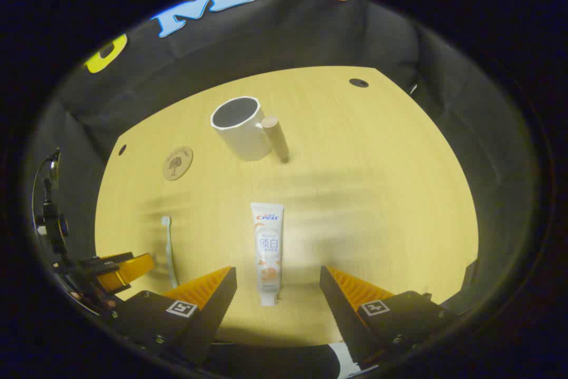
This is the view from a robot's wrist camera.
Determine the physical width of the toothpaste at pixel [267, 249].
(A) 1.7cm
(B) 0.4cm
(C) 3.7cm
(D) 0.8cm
(C) 3.7cm
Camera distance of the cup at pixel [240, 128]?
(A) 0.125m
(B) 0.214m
(B) 0.214m
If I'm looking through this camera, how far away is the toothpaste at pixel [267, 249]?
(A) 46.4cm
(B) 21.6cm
(B) 21.6cm
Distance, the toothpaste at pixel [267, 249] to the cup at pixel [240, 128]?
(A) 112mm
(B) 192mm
(B) 192mm
